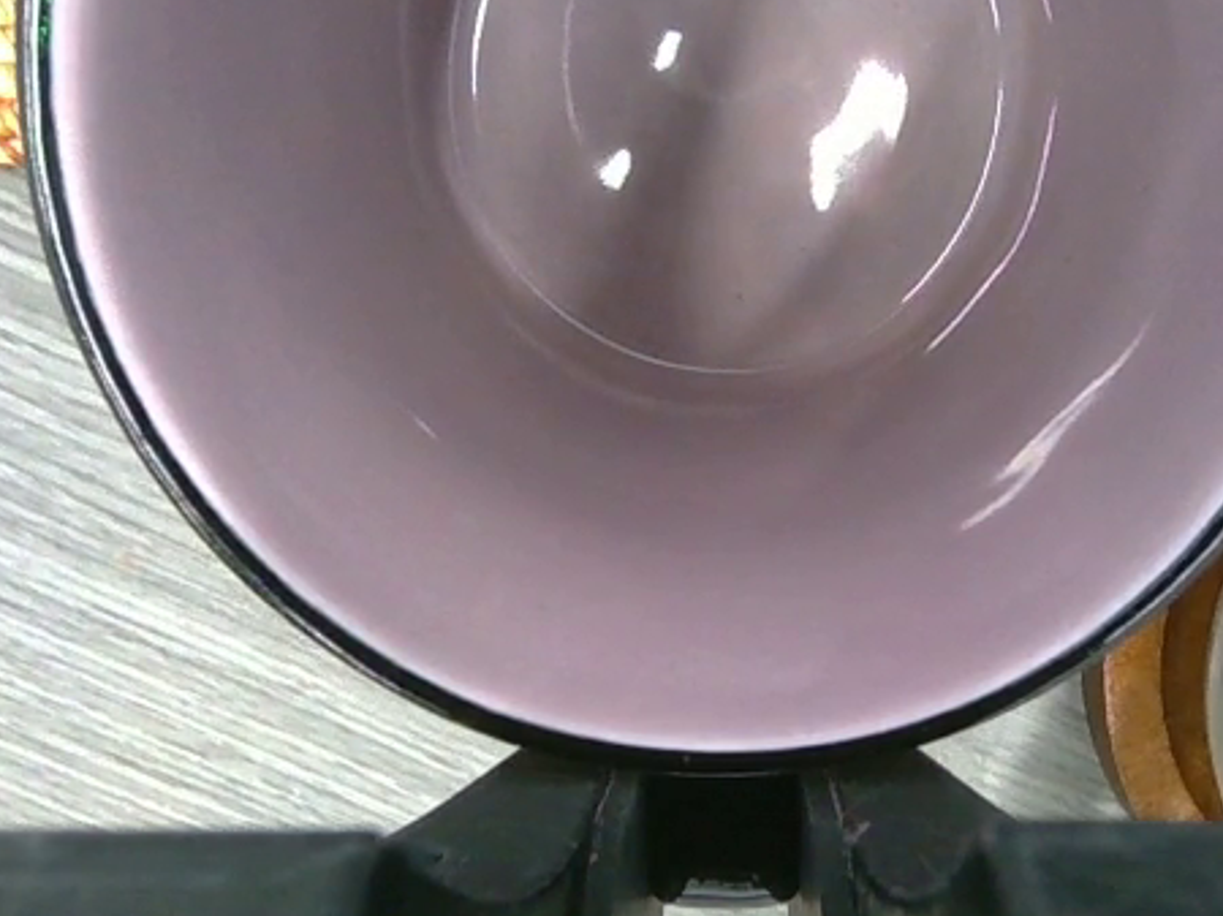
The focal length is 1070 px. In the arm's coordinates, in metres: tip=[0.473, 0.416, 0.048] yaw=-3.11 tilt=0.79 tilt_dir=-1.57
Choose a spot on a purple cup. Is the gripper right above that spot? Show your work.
Purple cup: at (721, 311)
Spot straight below the gripper: (725, 656)
Error right in the picture ≈ 0.001 m
Error up in the picture ≈ 0.048 m
Picture right, in the arm's axes = (cos(yaw), sin(yaw)) = (cos(-3.11), sin(-3.11)) = (-1.000, -0.032)
Picture up, in the arm's axes = (-sin(yaw), cos(yaw)) = (0.032, -1.000)
Move = error right × picture right + error up × picture up = 0.001 × (-1.000, -0.032) + 0.048 × (0.032, -1.000) = (0.001, -0.048) m
New position = tip + move = (0.473, 0.416) + (0.001, -0.048) = (0.474, 0.368) m
Distance to move = √(0.001² + (-0.048)²) = 0.048 m
Lined up (within 0.02 m)? 0.048 ≥ 0.02, so no
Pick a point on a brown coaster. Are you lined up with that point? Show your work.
Brown coaster: at (1145, 691)
Spot straight below the gripper: (725, 656)
Error right in the picture ≈ 0.066 m
Error up in the picture ≈ -0.009 m
Picture right, in the arm's axes = (cos(yaw), sin(yaw)) = (cos(-3.11), sin(-3.11)) = (-1.000, -0.032)
Picture up, in the arm's axes = (-sin(yaw), cos(yaw)) = (0.032, -1.000)
Move = error right × picture right + error up × picture up = 0.066 × (-1.000, -0.032) + (-0.009) × (0.032, -1.000) = (-0.066, 0.007) m
New position = tip + move = (0.473, 0.416) + (-0.066, 0.007) = (0.407, 0.423) m
Distance to move = √((-0.066)² + 0.007²) = 0.066 m
Lined up (within 0.02 m)? 0.066 ≥ 0.02, so no
